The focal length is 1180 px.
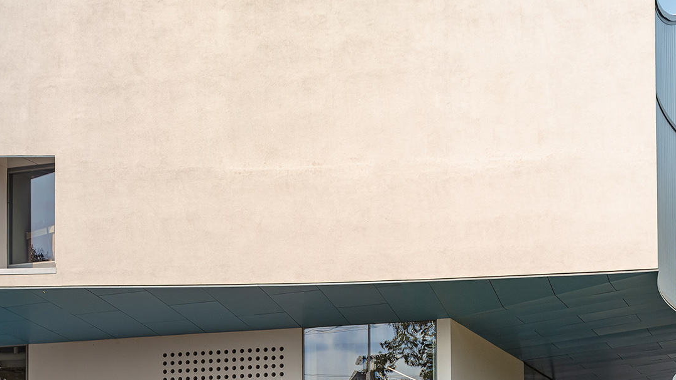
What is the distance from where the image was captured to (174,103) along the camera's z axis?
830 inches

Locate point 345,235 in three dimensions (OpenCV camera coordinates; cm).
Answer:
(12, 80, 2057)

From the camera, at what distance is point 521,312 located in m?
22.8

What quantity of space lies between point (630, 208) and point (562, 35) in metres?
3.15

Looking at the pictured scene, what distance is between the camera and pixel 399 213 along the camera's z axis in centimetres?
2041

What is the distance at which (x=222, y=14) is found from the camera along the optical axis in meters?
21.1

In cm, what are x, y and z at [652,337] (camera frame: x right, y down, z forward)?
(688, 323, 2615)

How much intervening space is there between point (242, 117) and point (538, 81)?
5.20m

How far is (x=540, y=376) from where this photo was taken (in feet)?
104

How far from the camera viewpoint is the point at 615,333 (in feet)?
83.3

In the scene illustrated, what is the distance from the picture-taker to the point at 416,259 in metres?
20.3

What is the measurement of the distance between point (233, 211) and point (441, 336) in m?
5.17

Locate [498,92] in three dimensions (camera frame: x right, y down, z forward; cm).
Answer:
(275, -168, 2027)

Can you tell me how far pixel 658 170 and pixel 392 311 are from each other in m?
5.72

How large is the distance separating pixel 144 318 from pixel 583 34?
33.3ft

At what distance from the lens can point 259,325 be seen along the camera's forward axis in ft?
78.3

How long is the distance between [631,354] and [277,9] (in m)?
13.2

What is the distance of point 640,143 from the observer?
19681 millimetres
